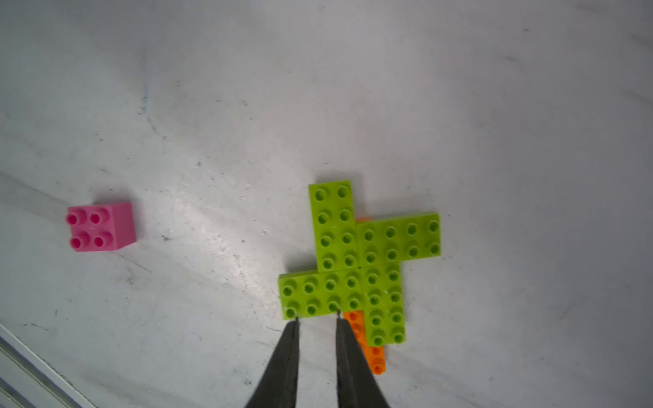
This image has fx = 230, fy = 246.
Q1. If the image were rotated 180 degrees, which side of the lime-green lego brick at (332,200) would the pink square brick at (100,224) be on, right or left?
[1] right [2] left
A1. 1

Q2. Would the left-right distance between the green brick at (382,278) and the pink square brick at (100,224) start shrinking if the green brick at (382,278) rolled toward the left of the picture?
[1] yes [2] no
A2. 1

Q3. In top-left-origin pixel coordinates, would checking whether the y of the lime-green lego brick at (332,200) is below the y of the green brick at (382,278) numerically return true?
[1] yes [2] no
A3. 1

